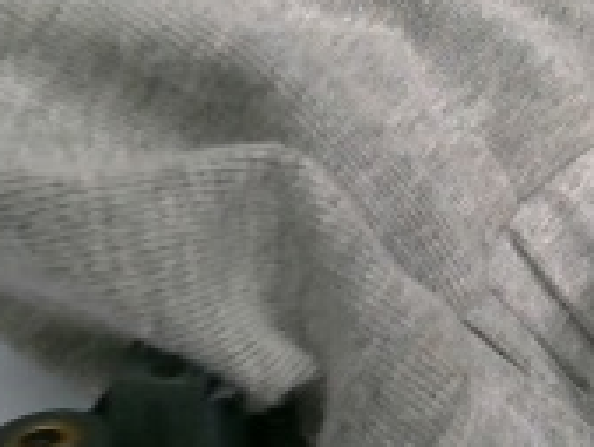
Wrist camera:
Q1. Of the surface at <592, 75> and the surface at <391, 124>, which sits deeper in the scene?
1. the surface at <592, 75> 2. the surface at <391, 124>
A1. 1

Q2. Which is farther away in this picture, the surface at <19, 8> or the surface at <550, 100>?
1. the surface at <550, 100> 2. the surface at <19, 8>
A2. 1

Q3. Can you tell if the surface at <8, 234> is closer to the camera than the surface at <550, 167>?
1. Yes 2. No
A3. 1

